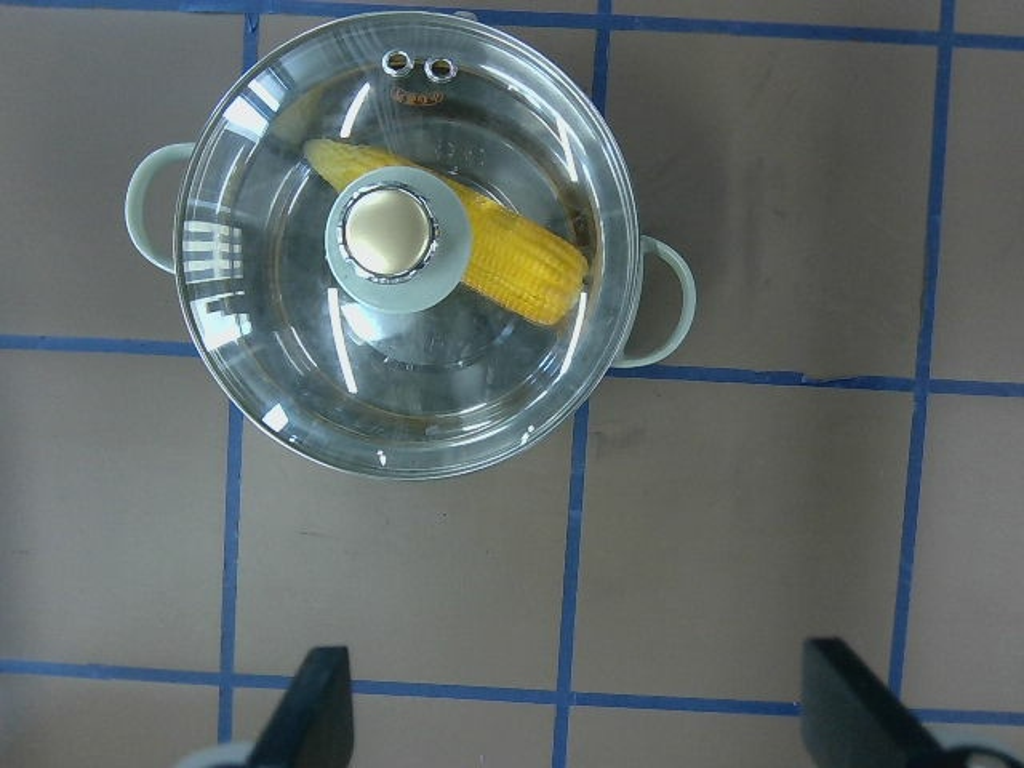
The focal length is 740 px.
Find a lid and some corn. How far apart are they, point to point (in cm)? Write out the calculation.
Lid: at (482, 392), depth ≈ 44.1 cm
Corn: at (504, 269), depth ≈ 42.0 cm
Gap across the image ≈ 7.2 cm
Depth gap = 44.1 - 42.0 = 2.1 cm
Distance = √(gap across the image² + depth gap²) = √(7.2² + 2.1²) = 7.5 cm
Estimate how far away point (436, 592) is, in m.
0.53
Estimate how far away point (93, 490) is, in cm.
52.6
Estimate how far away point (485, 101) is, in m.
0.41
